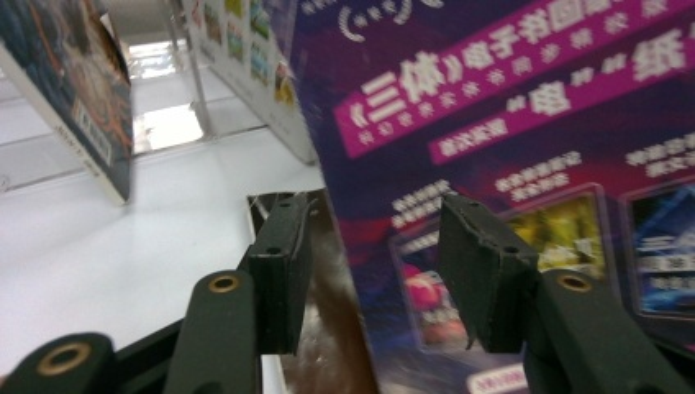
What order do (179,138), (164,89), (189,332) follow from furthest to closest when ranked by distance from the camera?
(164,89) → (179,138) → (189,332)

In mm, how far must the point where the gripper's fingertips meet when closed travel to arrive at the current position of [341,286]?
108

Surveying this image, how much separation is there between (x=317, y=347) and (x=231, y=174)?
141 mm

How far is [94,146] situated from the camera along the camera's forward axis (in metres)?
0.20

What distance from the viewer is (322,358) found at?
0.19m

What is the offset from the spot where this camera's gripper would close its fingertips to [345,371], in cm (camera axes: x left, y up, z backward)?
(1.0, -8.3, -7.1)

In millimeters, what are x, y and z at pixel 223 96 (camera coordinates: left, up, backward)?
(108, 90, -312)

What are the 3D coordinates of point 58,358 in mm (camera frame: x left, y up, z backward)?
(41, -23, -50)

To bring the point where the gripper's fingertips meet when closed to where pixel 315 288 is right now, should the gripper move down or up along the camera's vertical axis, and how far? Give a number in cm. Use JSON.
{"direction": "down", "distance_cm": 4.6}

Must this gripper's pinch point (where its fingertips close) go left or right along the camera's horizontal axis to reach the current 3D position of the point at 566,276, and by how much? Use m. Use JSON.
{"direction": "right", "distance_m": 0.032}

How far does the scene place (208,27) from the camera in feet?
0.97

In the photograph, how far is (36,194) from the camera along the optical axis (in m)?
0.24

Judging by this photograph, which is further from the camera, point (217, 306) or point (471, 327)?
point (471, 327)

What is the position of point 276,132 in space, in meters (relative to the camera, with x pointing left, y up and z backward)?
(0.057, 0.053, -0.289)

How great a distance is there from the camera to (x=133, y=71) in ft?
1.05

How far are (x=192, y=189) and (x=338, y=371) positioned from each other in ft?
0.52

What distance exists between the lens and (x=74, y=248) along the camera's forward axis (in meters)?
0.22

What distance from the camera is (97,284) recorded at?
0.20 m

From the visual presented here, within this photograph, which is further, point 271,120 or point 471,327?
point 271,120

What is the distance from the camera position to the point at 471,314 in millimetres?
81

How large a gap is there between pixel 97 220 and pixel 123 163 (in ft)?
0.14

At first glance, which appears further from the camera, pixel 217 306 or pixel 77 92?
pixel 77 92

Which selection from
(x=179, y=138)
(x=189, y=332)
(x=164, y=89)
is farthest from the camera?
(x=164, y=89)

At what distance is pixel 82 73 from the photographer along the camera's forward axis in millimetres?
214

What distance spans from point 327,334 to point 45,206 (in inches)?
8.03

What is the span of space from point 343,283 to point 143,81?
256 millimetres
